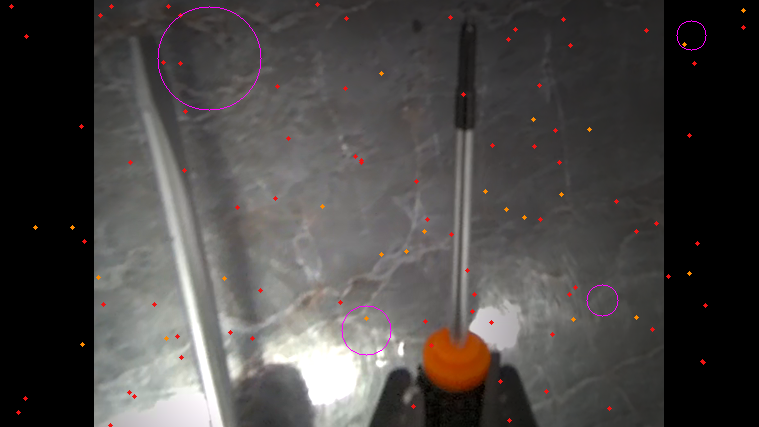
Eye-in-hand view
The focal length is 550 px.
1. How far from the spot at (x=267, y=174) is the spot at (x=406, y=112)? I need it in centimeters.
3 cm
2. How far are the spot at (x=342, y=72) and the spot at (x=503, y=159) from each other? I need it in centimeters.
3 cm
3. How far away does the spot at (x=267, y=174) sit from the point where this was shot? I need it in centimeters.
10 cm
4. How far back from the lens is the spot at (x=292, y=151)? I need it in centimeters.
10 cm
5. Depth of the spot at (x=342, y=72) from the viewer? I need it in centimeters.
10 cm
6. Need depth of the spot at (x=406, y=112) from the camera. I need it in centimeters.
10 cm
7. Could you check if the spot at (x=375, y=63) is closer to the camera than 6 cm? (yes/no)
No
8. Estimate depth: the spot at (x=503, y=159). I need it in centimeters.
10 cm
